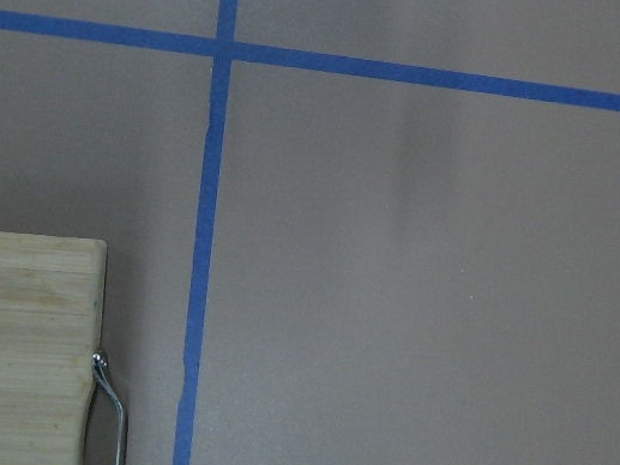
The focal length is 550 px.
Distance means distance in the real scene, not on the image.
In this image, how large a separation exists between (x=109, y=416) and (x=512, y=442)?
0.25 metres

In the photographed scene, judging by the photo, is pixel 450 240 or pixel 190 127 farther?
pixel 450 240

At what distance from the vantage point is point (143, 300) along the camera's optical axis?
1.059ft

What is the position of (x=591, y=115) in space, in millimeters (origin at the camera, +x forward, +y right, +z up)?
(354, 177, 73)

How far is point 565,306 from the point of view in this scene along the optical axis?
0.36 metres

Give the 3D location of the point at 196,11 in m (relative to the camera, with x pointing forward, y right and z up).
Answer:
(0.323, -0.066, 0.128)

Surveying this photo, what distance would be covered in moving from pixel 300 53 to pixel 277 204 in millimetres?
90

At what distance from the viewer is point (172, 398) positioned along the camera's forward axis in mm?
326

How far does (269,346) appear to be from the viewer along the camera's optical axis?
33.3 cm

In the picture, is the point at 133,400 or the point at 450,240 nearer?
the point at 133,400

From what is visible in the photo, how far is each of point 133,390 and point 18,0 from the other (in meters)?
0.23

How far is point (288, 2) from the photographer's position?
1.080ft

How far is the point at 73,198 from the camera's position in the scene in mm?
317

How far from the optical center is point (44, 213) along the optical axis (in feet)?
1.03

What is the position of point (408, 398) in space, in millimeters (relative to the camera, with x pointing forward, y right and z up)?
(345, 61, -104)

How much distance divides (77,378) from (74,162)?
12.2 cm

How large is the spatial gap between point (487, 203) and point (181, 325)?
0.661ft

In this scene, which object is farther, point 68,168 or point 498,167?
point 498,167

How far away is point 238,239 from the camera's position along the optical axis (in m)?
0.33

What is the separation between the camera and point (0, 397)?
297mm

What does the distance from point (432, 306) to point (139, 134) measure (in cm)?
20.4
